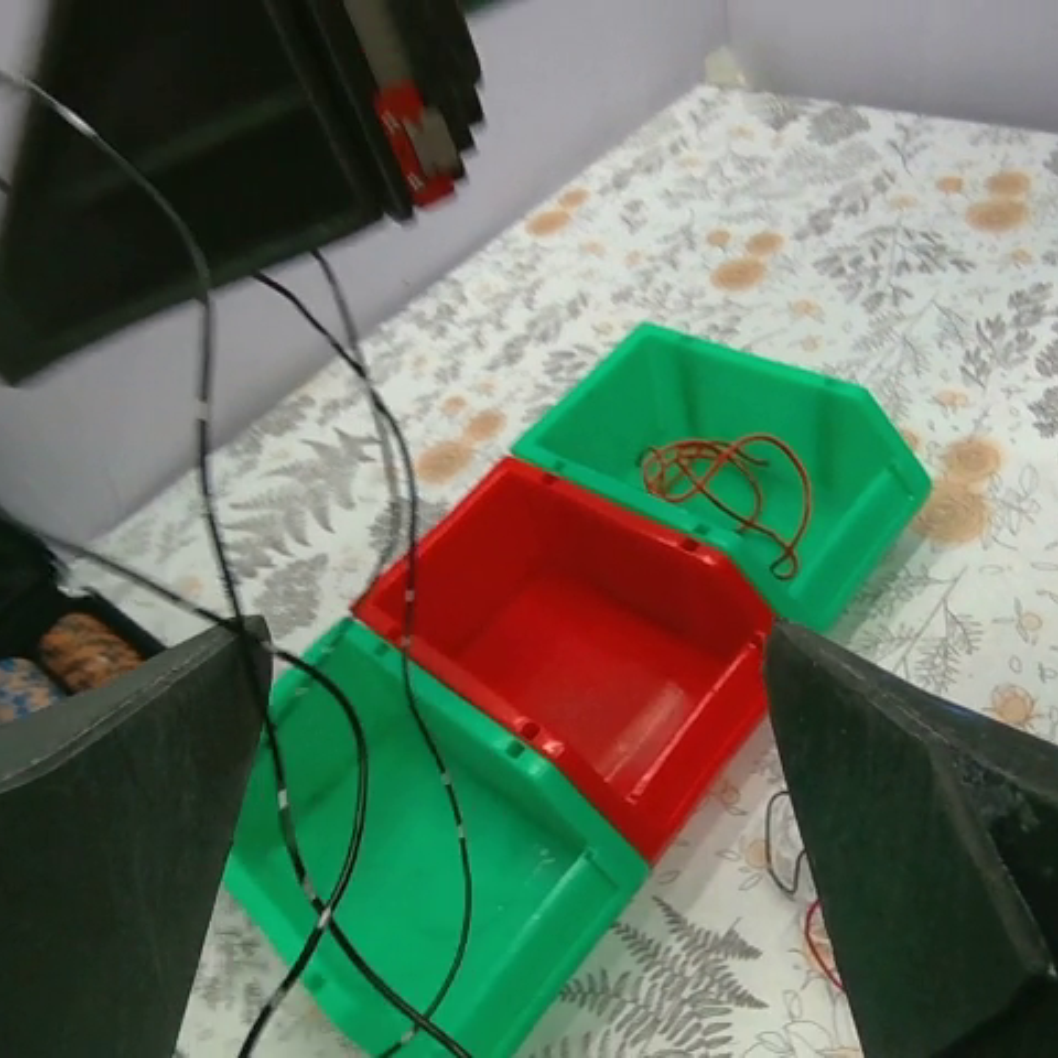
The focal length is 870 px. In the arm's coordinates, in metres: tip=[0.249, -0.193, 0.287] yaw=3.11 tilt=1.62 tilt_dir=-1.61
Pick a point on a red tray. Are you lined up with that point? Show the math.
Red tray: at (578, 618)
Spot straight below the gripper: (693, 1025)
Error right in the picture ≈ -0.037 m
Error up in the picture ≈ 0.203 m
Picture right, in the arm's axes = (cos(yaw), sin(yaw)) = (cos(3.11), sin(3.11)) = (-1.000, 0.032)
Picture up, in the arm's axes = (-sin(yaw), cos(yaw)) = (-0.032, -1.000)
Move = error right × picture right + error up × picture up = -0.037 × (-1.000, 0.032) + 0.203 × (-0.032, -1.000) = (0.031, -0.204) m
Goal = tip + move = (0.249, -0.193) + (0.031, -0.204) = (0.280, -0.397) m
Distance to move = √(0.031² + (-0.204)²) = 0.206 m
Lined up (within 0.02 m)? 0.206 ≥ 0.02, so no
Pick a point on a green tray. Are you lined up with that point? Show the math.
Green tray: at (666, 386)
Spot straight below the gripper: (693, 1025)
Error right in the picture ≈ 0.031 m, ignoring height (the point only appears left of the landing spot because of the viewpoint)
Error up in the picture ≈ 0.329 m
Picture right, in the arm's axes = (cos(yaw), sin(yaw)) = (cos(3.11), sin(3.11)) = (-1.000, 0.032)
Picture up, in the arm's axes = (-sin(yaw), cos(yaw)) = (-0.032, -1.000)
Move = error right × picture right + error up × picture up = 0.031 × (-1.000, 0.032) + 0.329 × (-0.032, -1.000) = (-0.042, -0.328) m
Goal = tip + move = (0.249, -0.193) + (-0.042, -0.328) = (0.207, -0.521) m
Distance to move = √((-0.042)² + (-0.328)²) = 0.331 m
Lined up (within 0.02 m)? 0.331 ≥ 0.02, so no
